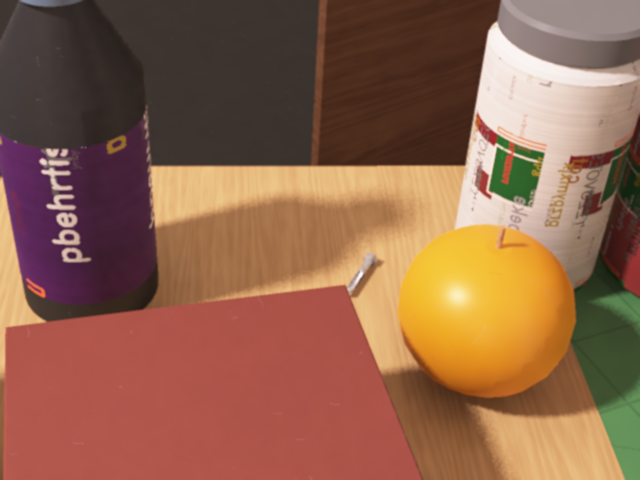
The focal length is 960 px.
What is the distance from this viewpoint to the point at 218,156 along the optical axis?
1956mm

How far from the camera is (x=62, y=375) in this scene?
32.5 cm

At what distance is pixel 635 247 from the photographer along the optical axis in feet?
1.456

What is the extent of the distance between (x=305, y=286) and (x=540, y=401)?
12.1 centimetres

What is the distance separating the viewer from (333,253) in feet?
1.562

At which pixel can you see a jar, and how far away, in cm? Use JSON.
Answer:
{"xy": [554, 124], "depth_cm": 38.9}

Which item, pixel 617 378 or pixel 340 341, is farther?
pixel 617 378

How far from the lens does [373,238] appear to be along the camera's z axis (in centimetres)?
48.7

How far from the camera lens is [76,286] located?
0.410 m

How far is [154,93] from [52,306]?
1776 mm

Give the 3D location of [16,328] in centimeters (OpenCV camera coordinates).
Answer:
(-10.8, 3.1, 34.2)

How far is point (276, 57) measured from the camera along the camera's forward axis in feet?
7.554

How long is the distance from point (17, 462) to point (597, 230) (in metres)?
0.267

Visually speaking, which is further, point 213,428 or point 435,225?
point 435,225

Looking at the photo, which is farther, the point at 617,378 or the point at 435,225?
the point at 435,225

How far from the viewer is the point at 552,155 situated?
0.398 meters

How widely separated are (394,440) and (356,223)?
0.200 metres

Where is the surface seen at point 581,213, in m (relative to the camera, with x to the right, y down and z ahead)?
(0.114, -0.012, 0.418)
